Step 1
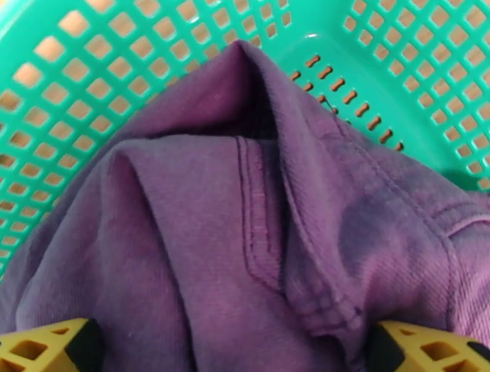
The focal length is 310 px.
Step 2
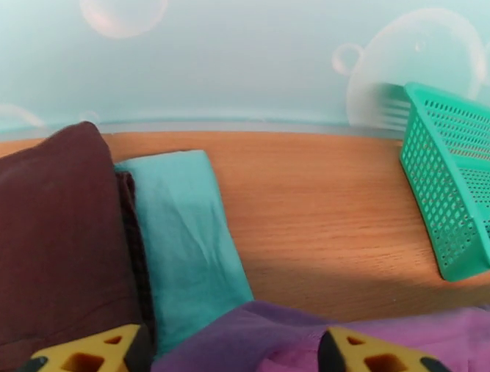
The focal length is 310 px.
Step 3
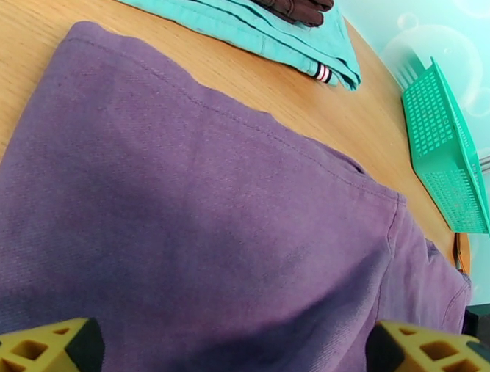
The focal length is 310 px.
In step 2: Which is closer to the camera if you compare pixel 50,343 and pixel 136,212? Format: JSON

{"answer": "pixel 50,343"}

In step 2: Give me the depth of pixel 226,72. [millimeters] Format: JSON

{"answer_mm": 368}

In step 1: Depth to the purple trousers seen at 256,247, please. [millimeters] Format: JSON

{"answer_mm": 86}

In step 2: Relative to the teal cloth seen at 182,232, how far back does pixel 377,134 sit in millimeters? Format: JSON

{"answer_mm": 195}

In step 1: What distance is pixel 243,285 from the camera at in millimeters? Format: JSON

{"answer_mm": 83}

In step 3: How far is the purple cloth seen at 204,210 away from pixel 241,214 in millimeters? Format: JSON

{"answer_mm": 25}

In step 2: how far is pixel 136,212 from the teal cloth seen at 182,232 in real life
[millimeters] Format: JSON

{"answer_mm": 47}

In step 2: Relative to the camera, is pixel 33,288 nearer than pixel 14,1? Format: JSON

{"answer": true}

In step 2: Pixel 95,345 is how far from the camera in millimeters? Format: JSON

{"answer_mm": 71}

